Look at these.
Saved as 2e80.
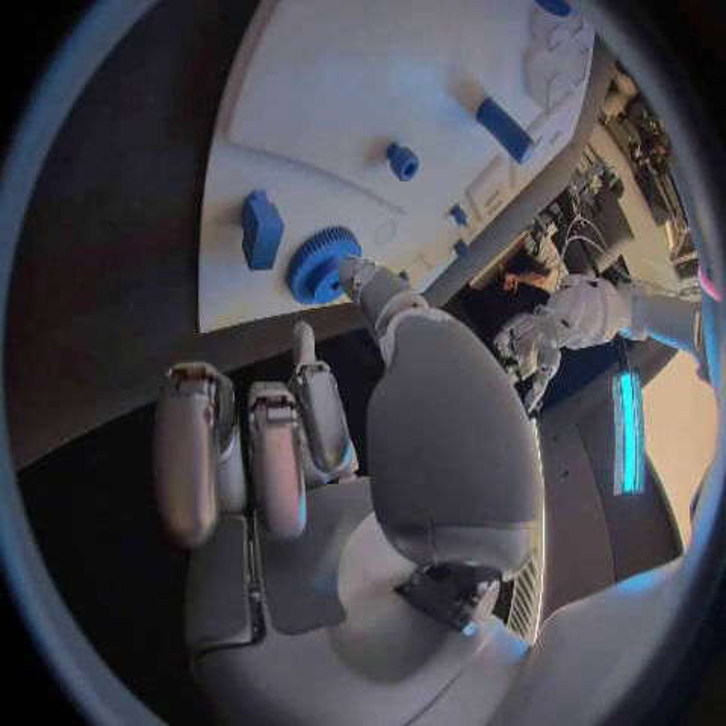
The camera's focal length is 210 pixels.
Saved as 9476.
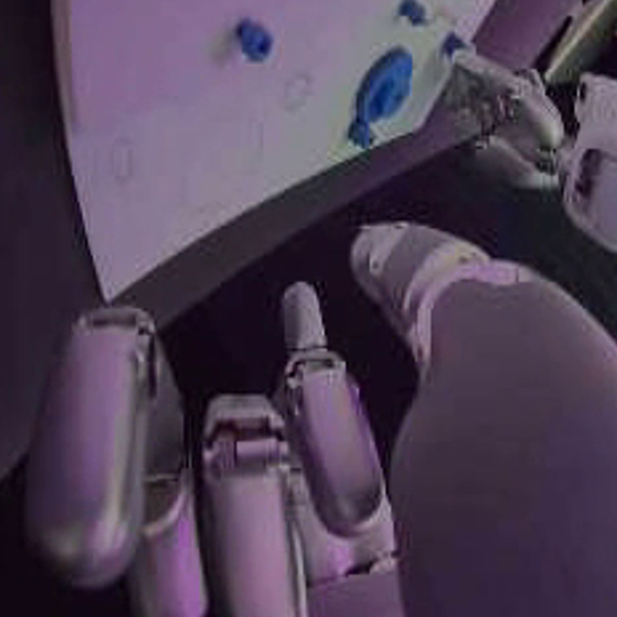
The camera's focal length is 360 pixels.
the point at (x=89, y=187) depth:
0.157 meters
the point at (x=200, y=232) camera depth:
0.256 meters
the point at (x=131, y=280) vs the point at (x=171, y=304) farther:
the point at (x=171, y=304)
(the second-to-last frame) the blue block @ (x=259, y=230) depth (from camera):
0.069 meters
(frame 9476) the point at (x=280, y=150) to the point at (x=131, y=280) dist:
0.125 meters
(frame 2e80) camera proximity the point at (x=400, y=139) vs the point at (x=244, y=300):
the point at (x=400, y=139)
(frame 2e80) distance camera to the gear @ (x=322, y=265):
0.132 meters
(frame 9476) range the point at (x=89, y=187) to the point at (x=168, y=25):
0.070 meters
